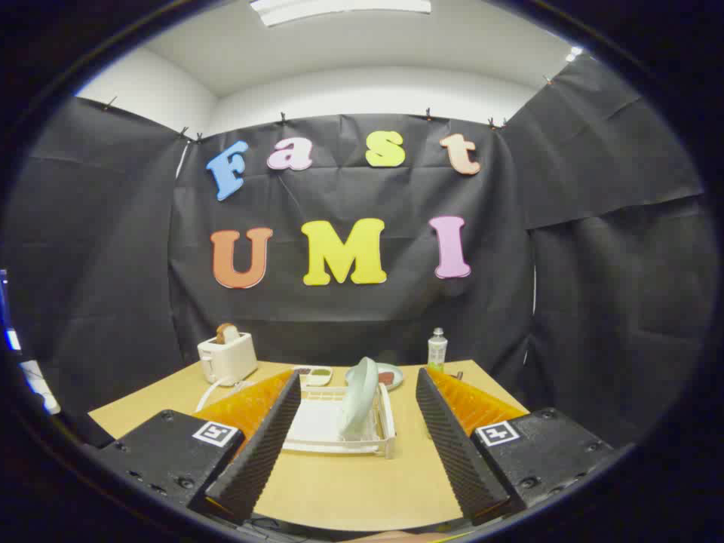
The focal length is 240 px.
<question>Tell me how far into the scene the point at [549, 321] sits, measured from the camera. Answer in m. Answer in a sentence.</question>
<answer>The camera's distance to the point at [549, 321] comes out to 0.794 m.</answer>
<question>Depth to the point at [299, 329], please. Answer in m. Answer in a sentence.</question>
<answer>By my estimate, the point at [299, 329] is 0.976 m from the camera.</answer>
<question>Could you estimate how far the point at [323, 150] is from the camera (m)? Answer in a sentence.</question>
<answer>Looking through the camera, the point at [323, 150] is about 1.028 m away.</answer>
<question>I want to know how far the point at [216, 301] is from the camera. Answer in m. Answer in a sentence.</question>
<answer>The range from the camera to the point at [216, 301] is 0.961 m.</answer>
